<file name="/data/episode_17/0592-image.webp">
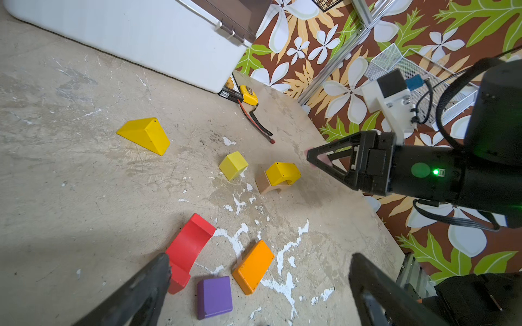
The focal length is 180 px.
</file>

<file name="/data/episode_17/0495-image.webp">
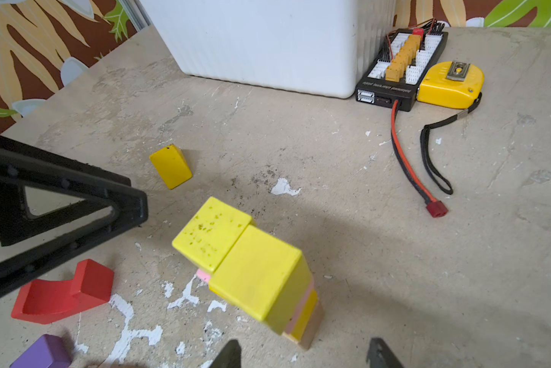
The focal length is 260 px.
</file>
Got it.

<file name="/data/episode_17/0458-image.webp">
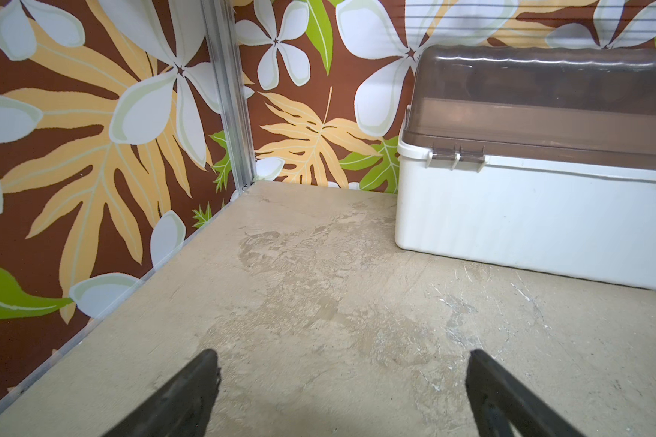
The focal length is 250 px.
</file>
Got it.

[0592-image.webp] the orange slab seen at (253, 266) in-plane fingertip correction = 0.6 cm left and 12.2 cm down
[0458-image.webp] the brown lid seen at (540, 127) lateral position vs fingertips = 19.0 cm right
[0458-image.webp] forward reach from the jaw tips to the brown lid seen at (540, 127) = 18.6 cm
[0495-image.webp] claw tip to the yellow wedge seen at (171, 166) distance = 26.6 cm
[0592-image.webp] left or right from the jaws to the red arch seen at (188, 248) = Left
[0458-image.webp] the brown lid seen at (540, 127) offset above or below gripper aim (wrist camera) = 5.5 cm up
